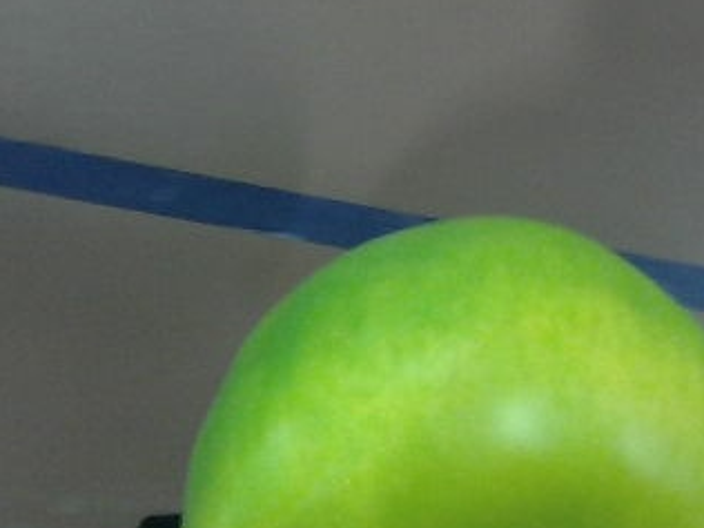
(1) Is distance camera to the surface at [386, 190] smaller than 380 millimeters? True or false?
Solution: true
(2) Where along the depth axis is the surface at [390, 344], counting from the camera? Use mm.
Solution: approximately 130 millimeters
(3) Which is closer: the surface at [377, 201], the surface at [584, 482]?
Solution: the surface at [584, 482]
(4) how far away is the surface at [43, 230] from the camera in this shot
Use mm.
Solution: approximately 213 millimeters
